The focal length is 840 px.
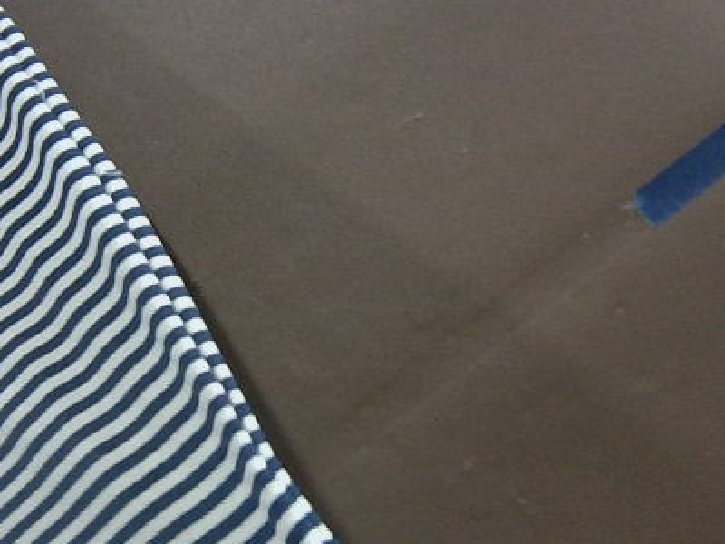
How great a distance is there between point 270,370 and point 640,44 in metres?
0.129

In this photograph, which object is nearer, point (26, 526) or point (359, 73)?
point (26, 526)

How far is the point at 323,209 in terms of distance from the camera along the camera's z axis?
226 millimetres

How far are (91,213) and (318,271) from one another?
6.0 centimetres

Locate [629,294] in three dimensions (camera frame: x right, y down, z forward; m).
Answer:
(0.067, 0.006, 0.214)

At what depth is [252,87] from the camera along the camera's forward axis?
23.2 centimetres

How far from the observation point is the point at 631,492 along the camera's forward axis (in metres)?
0.210

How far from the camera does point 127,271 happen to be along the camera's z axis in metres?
0.198

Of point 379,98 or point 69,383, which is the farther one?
point 379,98

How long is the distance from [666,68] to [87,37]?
16.0 centimetres

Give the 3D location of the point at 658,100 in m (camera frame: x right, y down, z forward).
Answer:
(0.075, -0.044, 0.217)

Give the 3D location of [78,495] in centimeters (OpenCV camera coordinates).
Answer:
(-6.6, 5.2, 19.3)

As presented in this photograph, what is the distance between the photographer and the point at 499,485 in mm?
214

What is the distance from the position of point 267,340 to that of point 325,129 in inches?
2.34

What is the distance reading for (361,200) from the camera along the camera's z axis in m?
0.225

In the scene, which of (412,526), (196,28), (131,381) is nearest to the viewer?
(131,381)

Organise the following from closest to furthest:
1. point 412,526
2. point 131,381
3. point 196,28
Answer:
point 131,381 → point 412,526 → point 196,28

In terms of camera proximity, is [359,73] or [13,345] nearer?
[13,345]

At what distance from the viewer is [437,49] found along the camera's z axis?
8.91 inches

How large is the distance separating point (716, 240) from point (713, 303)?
0.016m

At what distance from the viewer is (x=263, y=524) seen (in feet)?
0.586

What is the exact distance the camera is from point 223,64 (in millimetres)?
234
